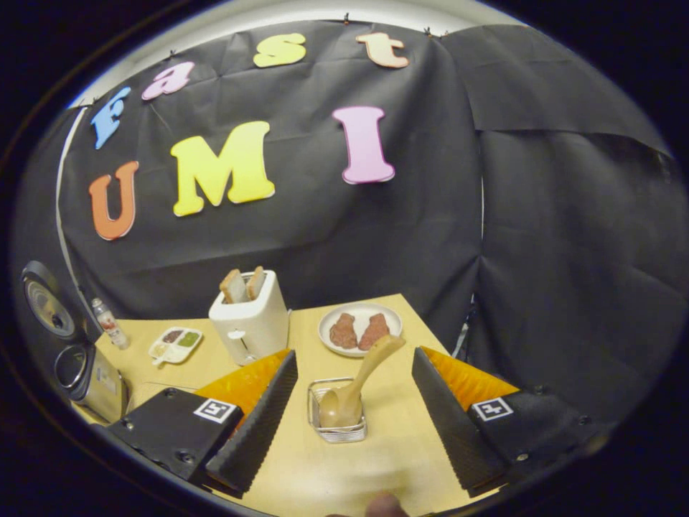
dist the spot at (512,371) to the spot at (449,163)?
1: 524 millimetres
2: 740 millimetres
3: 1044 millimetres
3
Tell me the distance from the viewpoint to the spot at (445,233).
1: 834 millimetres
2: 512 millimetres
1
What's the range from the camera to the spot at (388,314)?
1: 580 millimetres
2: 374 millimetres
1
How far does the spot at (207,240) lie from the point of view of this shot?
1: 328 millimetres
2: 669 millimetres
2
